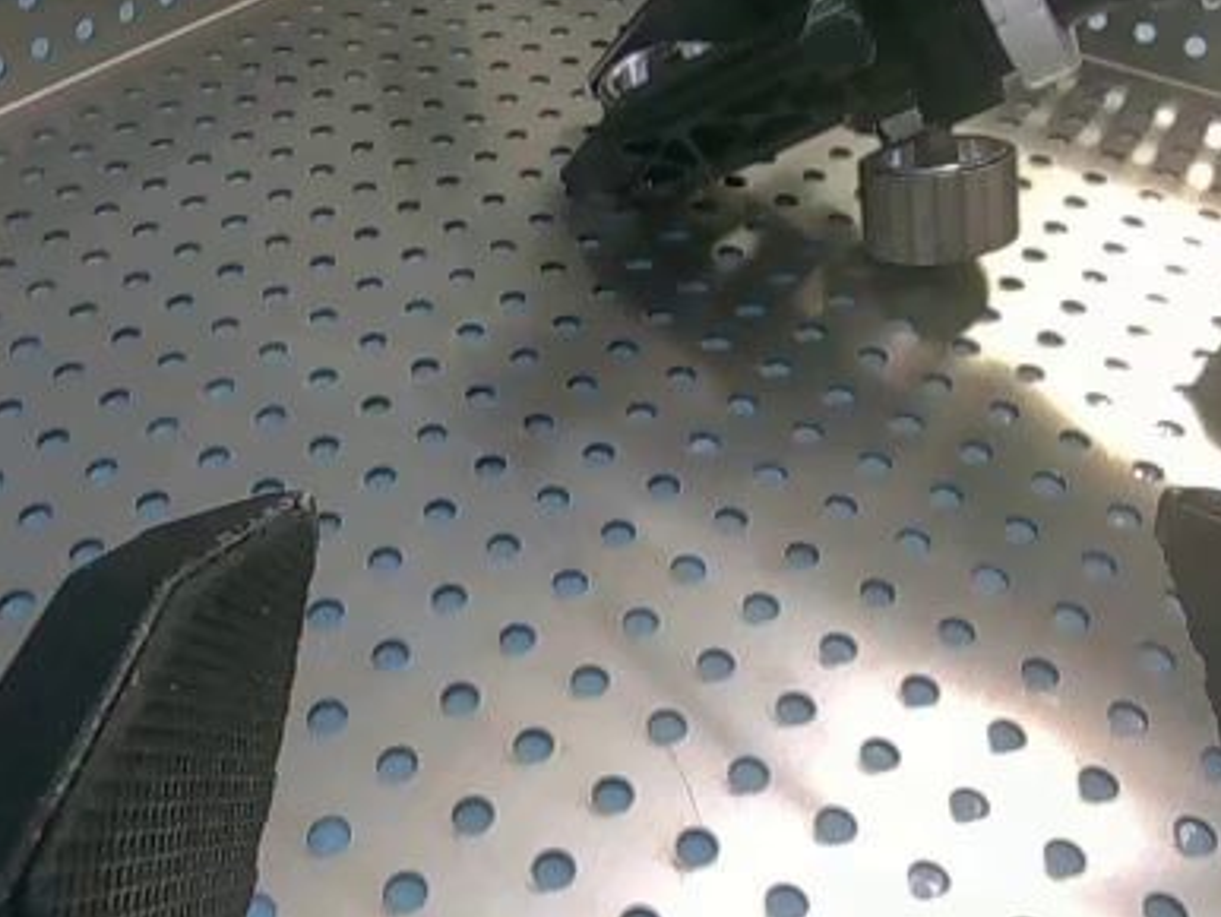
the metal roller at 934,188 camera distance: 11 inches
